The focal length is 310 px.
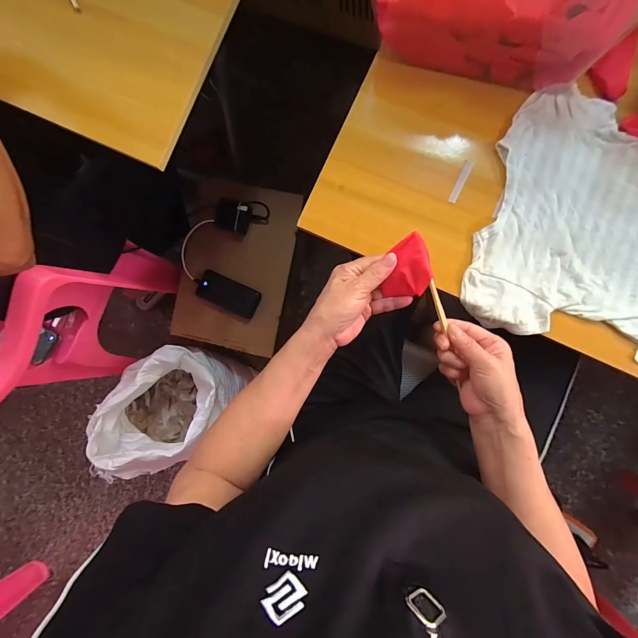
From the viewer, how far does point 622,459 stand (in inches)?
32.33

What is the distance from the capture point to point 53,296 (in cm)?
53.3

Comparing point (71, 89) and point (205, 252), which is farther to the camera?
point (205, 252)

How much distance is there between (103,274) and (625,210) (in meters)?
0.879

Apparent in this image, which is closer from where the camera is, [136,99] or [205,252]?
[136,99]

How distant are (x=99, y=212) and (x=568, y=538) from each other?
96.7 centimetres

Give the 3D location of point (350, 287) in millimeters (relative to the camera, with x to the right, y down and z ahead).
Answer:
(34, -34, 339)

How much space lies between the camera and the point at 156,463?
704 millimetres

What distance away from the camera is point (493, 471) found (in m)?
0.347

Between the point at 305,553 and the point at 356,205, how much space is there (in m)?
0.399

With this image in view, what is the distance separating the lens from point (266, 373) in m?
0.353

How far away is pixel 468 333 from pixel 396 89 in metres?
0.361

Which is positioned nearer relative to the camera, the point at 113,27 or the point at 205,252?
the point at 113,27

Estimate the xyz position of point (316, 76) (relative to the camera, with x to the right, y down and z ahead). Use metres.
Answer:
(-0.009, -0.759, 0.971)

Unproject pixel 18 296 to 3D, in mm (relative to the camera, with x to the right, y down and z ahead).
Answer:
(-494, -37, 508)

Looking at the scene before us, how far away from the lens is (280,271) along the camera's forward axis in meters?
0.774

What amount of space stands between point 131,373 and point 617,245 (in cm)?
96.8

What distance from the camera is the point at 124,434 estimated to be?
0.805 m

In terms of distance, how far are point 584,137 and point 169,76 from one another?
23.10 inches

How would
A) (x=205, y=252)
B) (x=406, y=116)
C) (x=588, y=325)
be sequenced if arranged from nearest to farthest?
(x=588, y=325) < (x=406, y=116) < (x=205, y=252)

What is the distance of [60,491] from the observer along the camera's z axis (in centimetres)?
108.6

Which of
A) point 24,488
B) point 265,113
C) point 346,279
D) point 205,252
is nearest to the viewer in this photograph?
point 346,279

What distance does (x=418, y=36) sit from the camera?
39.6cm
